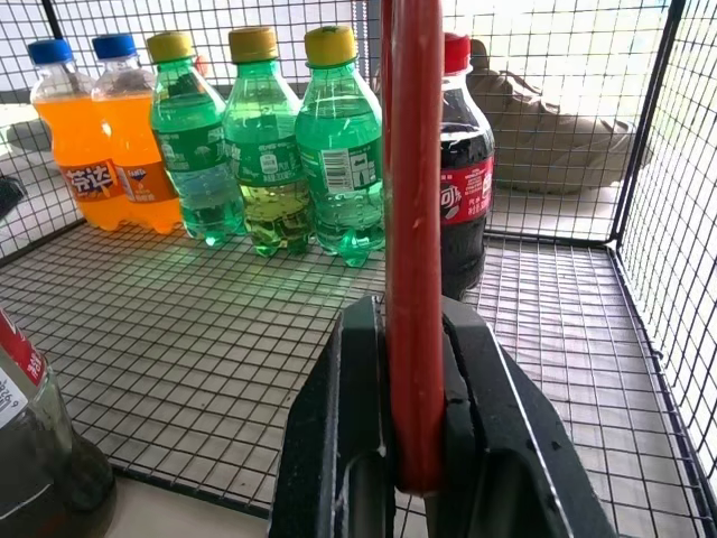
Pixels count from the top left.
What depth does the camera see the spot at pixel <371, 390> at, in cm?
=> 6.5 centimetres.
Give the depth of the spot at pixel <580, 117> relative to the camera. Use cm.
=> 42.2 centimetres.
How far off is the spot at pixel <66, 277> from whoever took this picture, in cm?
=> 35.3 centimetres.
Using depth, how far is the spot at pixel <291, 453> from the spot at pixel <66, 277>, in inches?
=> 14.6 inches.
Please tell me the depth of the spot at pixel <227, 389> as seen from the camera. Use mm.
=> 238 millimetres.
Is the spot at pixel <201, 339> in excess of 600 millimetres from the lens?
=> No.
